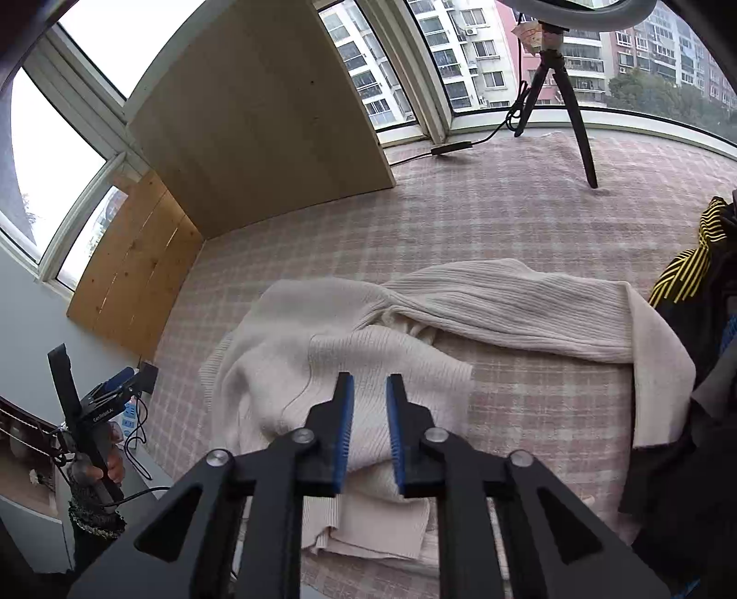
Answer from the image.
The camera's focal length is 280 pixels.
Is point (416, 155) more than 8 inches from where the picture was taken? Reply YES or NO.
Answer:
YES
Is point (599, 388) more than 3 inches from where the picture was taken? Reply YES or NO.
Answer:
YES
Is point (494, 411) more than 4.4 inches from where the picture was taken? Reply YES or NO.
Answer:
YES
